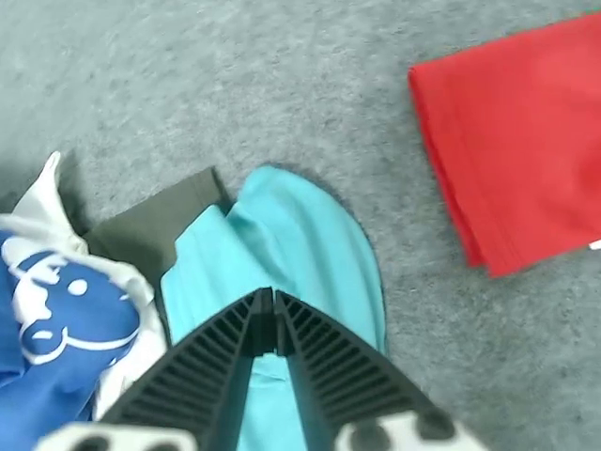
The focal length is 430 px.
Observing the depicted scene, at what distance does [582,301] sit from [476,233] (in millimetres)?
80

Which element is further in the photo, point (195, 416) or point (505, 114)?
point (505, 114)

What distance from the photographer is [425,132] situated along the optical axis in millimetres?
272

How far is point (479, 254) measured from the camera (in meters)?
0.27

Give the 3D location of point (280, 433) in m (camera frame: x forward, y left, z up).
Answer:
(0.247, 0.006, -0.123)

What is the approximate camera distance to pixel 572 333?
26.8cm

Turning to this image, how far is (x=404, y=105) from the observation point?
28.1 centimetres

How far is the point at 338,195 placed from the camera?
0.28 m

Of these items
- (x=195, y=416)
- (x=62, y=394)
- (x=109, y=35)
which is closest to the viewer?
(x=195, y=416)

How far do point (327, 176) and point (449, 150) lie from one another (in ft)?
0.26

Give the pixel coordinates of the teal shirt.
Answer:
(300, 244)

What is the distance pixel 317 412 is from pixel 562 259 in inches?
9.80

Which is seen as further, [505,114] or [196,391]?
[505,114]

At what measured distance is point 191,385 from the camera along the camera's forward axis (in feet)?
0.29

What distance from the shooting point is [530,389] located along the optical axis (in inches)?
10.58

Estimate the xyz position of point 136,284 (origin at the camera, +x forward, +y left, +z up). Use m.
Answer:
(0.268, 0.097, -0.040)

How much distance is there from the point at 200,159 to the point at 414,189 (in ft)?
0.48

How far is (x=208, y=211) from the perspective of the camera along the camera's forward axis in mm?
278
